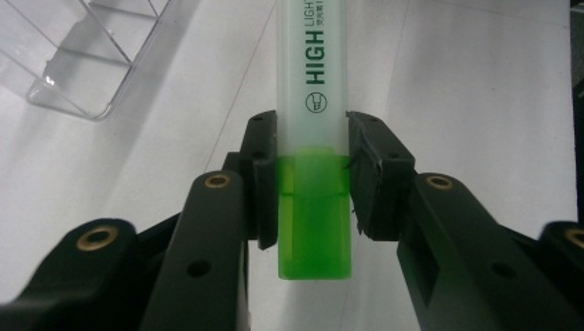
Q: Which one is less deep in the scene, the surface at (x=449, y=36) or the surface at (x=331, y=14)? Return JSON.
A: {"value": "surface at (x=331, y=14)"}
Q: Does the surface at (x=119, y=33) lie farther from the camera than the surface at (x=411, y=262)? Return JSON.
A: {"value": true}
Q: The surface at (x=276, y=137) or the surface at (x=548, y=36), which one's closer? Return JSON.
A: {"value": "surface at (x=276, y=137)"}
Q: what's the real distance the surface at (x=411, y=262) to the surface at (x=449, y=36)
Answer in metres. Return JSON.
A: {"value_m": 0.183}
Q: Checking: how far is the surface at (x=126, y=120) from my camera right now, in metres? Return JSON.
A: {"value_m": 0.185}
Q: Estimate the true distance between the surface at (x=276, y=137) and the surface at (x=119, y=33). Answer in metres. Return JSON.
A: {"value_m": 0.182}
